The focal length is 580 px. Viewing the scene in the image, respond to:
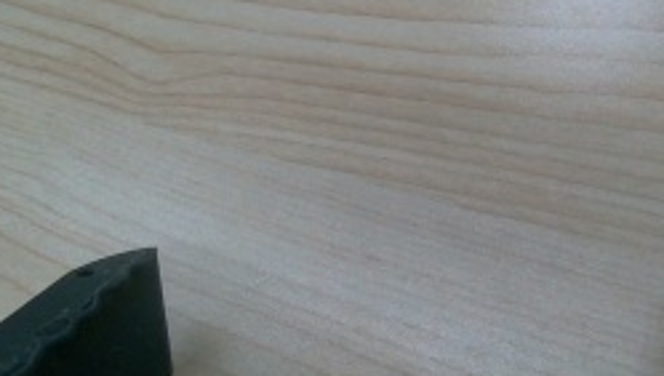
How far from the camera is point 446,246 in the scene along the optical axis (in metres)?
0.10

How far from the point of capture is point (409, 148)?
117mm

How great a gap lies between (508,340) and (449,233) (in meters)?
0.02

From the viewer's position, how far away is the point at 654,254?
100 mm

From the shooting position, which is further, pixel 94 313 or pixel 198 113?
pixel 198 113

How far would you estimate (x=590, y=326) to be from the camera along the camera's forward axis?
0.10m

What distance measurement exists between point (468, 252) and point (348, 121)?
0.04m

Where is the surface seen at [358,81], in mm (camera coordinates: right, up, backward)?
(6, 23, -127)

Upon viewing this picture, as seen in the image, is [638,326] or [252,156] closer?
[638,326]

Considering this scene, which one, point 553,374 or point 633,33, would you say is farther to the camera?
point 633,33

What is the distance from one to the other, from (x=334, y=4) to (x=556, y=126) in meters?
0.06

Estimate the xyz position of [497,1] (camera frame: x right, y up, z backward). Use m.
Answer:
(0.039, 0.044, -0.136)

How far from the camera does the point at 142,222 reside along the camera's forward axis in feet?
0.37

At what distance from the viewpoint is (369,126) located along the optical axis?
0.12 metres

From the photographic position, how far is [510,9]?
0.441 feet

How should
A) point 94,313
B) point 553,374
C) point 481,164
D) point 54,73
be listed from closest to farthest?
point 94,313
point 553,374
point 481,164
point 54,73

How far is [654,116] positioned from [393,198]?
58 millimetres

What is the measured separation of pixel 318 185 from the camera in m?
0.12

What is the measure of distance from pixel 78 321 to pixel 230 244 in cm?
4.4

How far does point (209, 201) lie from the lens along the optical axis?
0.378 ft

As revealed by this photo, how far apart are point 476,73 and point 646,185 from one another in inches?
1.67

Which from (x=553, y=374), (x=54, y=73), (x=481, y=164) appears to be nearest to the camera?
(x=553, y=374)

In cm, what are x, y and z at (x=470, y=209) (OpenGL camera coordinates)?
(2.7, -0.4, -10.9)
